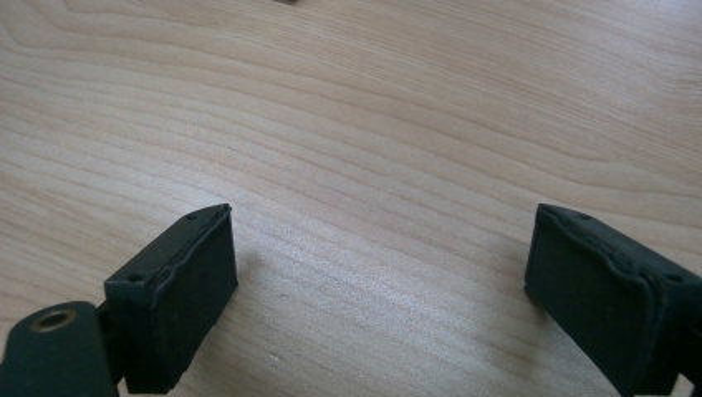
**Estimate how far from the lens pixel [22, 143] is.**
0.12 m

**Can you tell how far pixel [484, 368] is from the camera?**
0.09 m

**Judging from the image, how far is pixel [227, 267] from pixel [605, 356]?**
0.08 m

